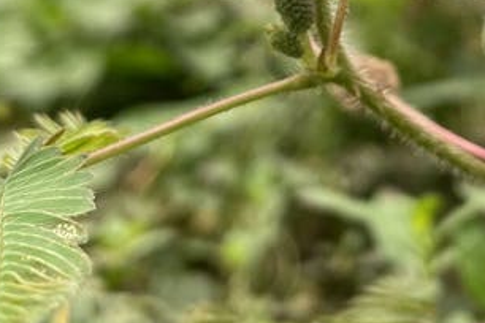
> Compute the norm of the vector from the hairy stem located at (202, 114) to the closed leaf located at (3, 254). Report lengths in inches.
approximately 1.0 inches
